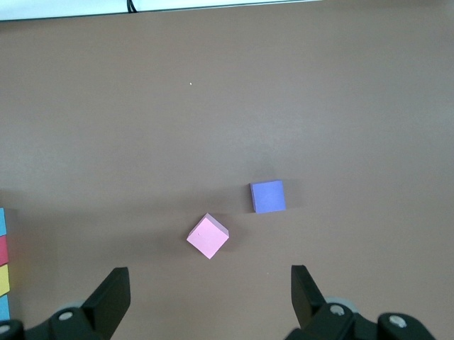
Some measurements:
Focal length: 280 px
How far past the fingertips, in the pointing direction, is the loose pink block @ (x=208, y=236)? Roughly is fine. 37 centimetres
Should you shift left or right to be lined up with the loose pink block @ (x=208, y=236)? Left
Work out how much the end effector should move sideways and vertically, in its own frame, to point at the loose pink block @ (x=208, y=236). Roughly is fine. Left: 3 centimetres / down: 11 centimetres
